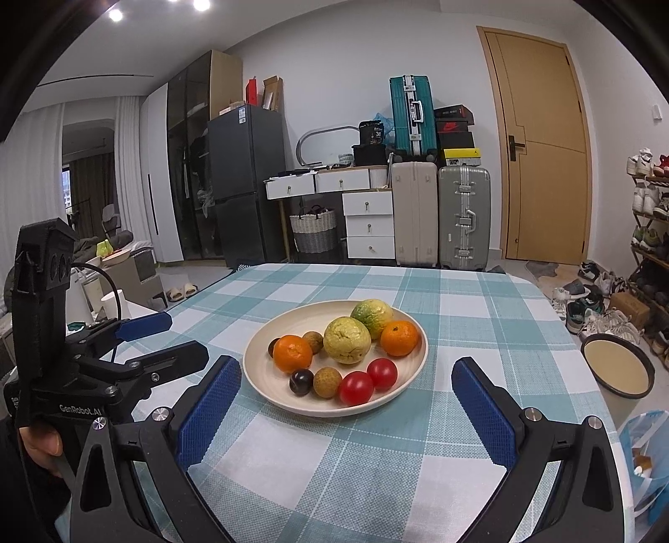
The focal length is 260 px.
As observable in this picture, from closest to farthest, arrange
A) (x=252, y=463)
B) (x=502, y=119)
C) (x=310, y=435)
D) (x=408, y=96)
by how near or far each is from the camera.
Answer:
(x=252, y=463), (x=310, y=435), (x=408, y=96), (x=502, y=119)

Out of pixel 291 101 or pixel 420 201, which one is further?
pixel 291 101

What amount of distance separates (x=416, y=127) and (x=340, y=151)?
76.8 centimetres

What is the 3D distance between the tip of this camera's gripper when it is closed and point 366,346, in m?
0.124

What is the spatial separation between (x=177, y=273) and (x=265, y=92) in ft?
7.086

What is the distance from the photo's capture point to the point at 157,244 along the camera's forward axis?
2684 millimetres

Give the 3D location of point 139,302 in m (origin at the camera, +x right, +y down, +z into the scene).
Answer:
(-1.051, 0.068, 0.983)

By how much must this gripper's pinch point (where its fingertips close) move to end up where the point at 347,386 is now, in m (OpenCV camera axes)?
(-0.001, 0.045, 0.073)

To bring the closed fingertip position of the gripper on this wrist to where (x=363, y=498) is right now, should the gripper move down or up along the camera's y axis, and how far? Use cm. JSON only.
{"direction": "down", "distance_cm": 10.6}

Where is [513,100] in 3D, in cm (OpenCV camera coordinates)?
(137.0, -154.6, 132.5)

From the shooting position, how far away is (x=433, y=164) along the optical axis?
56.76 inches

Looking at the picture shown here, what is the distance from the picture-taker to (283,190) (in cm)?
179.0

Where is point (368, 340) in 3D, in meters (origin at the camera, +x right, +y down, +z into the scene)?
(0.022, 0.052, 0.254)

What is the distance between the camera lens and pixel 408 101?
1316 mm

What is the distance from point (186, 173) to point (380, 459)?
9.558 feet

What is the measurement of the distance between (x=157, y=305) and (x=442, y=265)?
2.050m

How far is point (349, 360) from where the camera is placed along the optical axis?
249 millimetres

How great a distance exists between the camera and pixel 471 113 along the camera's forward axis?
55.07 inches

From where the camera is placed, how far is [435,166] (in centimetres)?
144.7

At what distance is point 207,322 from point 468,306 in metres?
0.424

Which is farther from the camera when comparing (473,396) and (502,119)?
(502,119)

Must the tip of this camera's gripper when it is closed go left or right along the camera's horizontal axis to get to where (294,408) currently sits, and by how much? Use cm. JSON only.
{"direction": "left", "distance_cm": 4.2}

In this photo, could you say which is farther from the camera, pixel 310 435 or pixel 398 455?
pixel 310 435

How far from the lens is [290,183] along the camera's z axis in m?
1.750

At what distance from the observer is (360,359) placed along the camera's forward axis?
25.1 centimetres

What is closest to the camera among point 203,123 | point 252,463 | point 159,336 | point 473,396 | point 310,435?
point 473,396

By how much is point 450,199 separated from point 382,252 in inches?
23.80
